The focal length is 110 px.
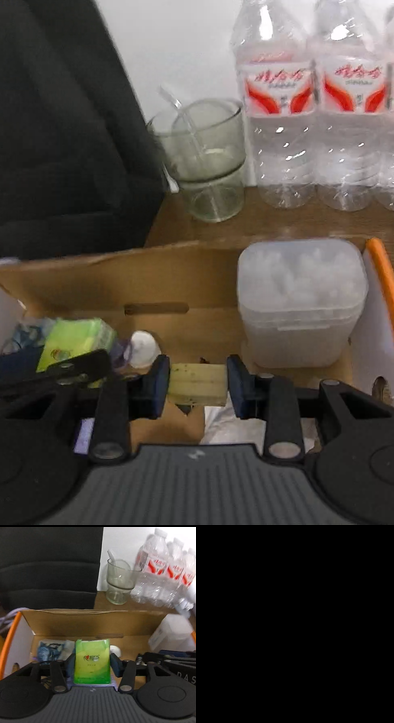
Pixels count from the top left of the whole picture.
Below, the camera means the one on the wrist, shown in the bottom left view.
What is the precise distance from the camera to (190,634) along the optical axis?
0.18 metres

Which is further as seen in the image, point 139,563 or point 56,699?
point 139,563

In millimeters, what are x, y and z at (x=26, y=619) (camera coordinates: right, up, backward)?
(-121, 10, -164)

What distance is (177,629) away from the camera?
16.0 centimetres

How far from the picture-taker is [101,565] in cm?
26.8

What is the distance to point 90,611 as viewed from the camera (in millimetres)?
173

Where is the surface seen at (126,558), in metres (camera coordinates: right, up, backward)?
(0.079, 0.181, -0.262)

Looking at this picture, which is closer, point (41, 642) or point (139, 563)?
point (41, 642)

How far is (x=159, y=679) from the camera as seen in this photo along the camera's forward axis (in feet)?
0.21

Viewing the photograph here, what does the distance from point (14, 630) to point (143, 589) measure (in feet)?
1.02

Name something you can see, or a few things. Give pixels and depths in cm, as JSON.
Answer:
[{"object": "blue packet", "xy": [50, 649], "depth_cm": 15.5}, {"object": "green tissue pack", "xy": [92, 663], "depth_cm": 13.5}, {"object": "black paper bag", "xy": [44, 567], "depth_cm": 16.9}]

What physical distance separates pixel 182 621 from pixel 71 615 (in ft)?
0.66

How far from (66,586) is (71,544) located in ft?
0.28

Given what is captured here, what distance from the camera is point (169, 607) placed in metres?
0.34

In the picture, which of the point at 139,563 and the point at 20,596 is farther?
the point at 139,563

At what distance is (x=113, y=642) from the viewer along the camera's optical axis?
0.707 ft

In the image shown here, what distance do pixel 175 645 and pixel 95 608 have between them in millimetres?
201

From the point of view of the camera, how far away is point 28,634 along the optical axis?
0.17m
